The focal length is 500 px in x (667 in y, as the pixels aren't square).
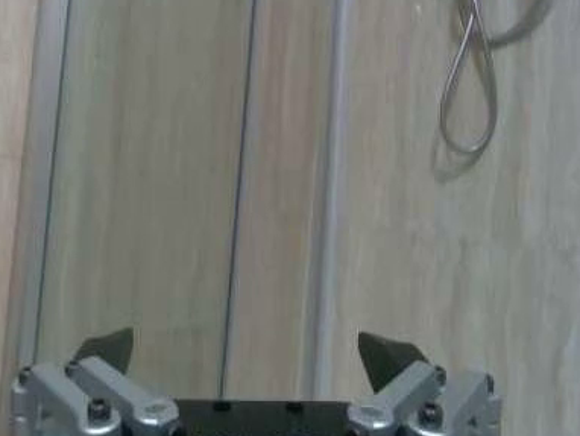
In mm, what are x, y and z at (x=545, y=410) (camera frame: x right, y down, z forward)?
(521, 297, 1120)

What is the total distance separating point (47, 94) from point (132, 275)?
27.0 centimetres

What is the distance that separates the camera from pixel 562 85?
45.77 inches

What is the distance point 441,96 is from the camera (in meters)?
1.280

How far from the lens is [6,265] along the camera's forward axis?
0.698 meters

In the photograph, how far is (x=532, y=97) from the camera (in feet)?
3.895

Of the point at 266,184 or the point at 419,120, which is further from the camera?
the point at 419,120

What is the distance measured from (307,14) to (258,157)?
0.127 m

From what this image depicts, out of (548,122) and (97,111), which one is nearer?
(97,111)

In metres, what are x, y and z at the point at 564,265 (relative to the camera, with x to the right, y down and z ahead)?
(0.568, 0.071, 1.130)

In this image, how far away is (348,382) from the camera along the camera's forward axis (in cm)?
131.2

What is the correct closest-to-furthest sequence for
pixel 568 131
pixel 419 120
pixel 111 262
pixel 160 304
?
pixel 160 304, pixel 111 262, pixel 568 131, pixel 419 120

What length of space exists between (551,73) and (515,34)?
10.6cm

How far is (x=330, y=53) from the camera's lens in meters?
0.525

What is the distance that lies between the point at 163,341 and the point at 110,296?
0.352 feet

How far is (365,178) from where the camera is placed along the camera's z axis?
135.4 centimetres

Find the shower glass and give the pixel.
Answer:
[172, 85]

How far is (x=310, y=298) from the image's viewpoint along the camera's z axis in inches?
20.47
